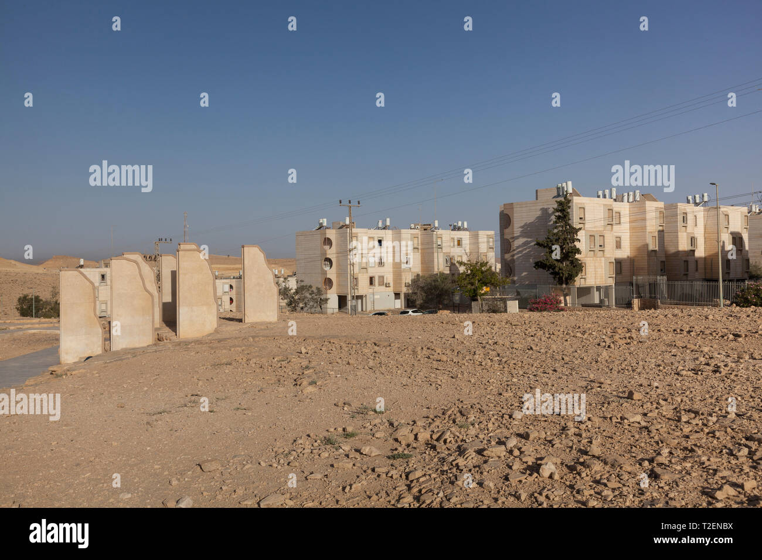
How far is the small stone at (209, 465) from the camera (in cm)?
732.8
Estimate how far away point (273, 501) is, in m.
6.090
